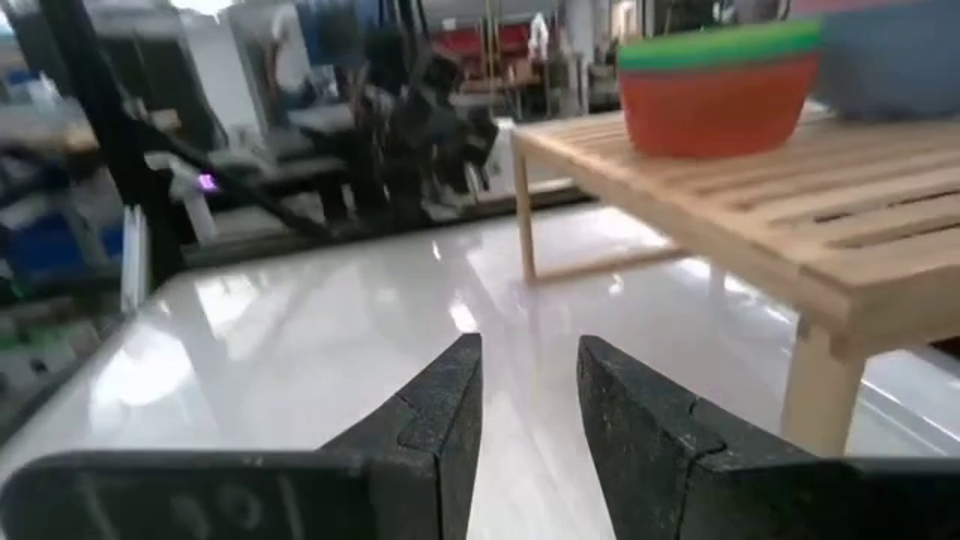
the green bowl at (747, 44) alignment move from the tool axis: right: 13.0 cm, up: 8.0 cm
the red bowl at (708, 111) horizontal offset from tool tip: right: 11.5 cm
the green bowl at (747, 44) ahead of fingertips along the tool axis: 19.3 cm
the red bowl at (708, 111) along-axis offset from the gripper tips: 19.6 cm
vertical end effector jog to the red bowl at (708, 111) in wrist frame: up: 4.5 cm
